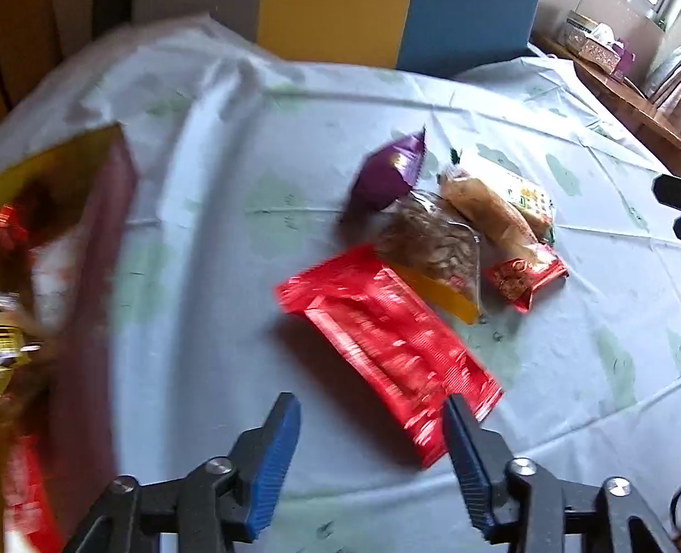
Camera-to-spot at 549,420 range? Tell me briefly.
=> 6.2 in or so.
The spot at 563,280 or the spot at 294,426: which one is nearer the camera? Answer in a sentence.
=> Pretty sure it's the spot at 294,426.
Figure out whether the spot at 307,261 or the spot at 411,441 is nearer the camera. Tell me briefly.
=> Should be the spot at 411,441.
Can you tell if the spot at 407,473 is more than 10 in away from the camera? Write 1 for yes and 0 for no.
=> 0
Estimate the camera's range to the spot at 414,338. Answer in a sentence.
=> It's about 6.4 in away.
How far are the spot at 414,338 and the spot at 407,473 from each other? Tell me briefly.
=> Best guess: 2.6 in.
